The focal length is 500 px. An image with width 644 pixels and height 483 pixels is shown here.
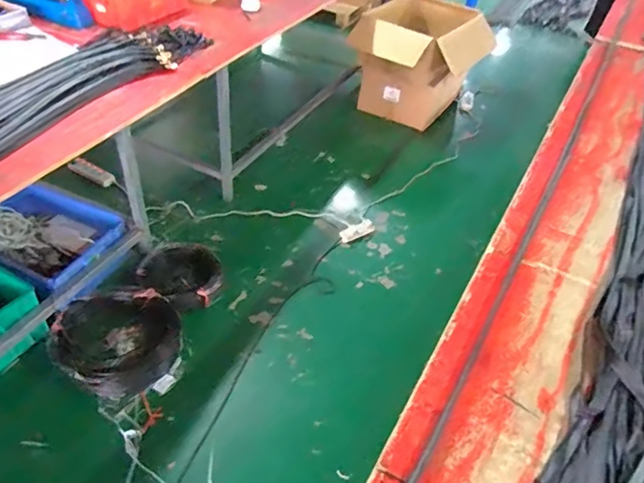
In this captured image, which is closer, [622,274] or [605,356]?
[605,356]

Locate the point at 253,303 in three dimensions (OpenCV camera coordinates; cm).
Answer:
(-27.0, 24.3, 193.4)

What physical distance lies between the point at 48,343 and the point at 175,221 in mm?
834

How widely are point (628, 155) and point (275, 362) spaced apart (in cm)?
130.5

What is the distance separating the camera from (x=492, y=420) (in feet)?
2.793

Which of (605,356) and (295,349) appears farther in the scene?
(295,349)

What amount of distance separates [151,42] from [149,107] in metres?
0.327

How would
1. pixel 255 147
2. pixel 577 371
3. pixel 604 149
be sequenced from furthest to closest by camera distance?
pixel 255 147
pixel 604 149
pixel 577 371

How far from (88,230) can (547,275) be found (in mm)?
1775

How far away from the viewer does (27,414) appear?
1482 mm

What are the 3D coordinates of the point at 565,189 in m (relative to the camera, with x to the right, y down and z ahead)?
(0.660, -0.141, 1.389)

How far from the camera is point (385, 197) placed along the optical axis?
2567mm

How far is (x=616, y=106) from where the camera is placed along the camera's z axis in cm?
176.1

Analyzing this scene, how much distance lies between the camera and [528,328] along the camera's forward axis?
1.012 meters

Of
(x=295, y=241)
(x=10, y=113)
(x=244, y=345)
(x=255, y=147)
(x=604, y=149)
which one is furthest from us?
(x=255, y=147)

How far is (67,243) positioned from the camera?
2.015 metres

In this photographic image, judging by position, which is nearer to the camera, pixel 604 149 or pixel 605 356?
pixel 605 356

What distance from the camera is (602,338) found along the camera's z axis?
98.8 centimetres

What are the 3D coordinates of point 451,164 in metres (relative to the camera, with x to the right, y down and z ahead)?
(0.728, -0.433, 2.853)

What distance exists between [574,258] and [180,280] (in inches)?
52.91

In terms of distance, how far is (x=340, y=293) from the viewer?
2.022 metres

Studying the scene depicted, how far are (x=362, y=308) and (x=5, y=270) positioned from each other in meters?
1.370

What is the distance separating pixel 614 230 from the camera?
1.268 meters
